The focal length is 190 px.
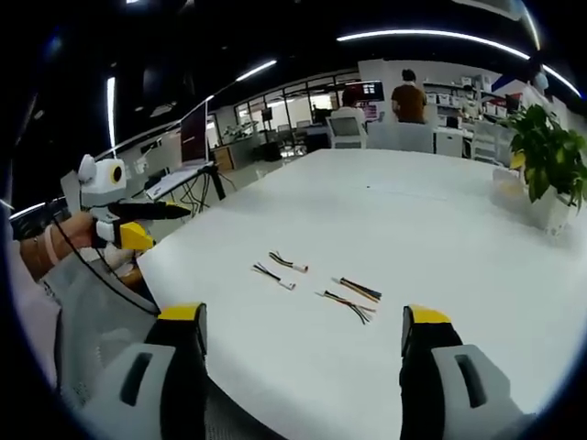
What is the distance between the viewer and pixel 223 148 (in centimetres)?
442.1

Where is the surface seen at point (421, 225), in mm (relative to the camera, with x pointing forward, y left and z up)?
(348, -253, -7)

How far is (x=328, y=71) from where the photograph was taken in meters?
4.29

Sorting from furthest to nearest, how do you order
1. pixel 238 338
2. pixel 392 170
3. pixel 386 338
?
1. pixel 392 170
2. pixel 238 338
3. pixel 386 338

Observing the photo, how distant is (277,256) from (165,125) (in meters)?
6.37

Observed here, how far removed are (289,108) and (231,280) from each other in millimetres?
6189

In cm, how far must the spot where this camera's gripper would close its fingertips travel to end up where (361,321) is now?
12.8

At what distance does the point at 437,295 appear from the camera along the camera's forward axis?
0.21 meters

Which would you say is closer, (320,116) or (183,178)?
(183,178)

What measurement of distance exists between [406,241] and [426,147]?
94.9 centimetres

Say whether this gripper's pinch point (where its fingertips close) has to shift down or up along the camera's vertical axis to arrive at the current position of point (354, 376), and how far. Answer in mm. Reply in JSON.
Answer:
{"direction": "down", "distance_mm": 109}

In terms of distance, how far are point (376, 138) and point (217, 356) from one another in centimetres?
131.2

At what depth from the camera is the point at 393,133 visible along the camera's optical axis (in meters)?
1.03

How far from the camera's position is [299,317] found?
23.7 cm

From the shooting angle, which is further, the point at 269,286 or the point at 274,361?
the point at 269,286

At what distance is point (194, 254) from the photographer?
41.2 centimetres

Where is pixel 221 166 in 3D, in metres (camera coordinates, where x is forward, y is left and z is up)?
(4.728, 2.102, 1.507)

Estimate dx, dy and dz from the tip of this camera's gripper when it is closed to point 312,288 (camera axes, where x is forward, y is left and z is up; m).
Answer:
(0.151, -0.007, -0.043)

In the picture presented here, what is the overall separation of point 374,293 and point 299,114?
19.879 feet

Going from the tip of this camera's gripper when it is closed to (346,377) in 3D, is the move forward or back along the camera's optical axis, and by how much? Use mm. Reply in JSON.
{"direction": "forward", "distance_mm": 27}

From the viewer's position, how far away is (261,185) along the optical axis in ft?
2.48

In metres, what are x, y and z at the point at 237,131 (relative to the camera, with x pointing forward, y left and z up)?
(4.931, 1.815, 2.625)

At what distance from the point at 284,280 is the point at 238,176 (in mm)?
4088

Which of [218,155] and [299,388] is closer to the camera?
[299,388]

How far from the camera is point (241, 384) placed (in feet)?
0.52

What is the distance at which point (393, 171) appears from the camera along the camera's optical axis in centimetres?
64.3

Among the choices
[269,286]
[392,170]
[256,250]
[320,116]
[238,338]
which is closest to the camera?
[238,338]
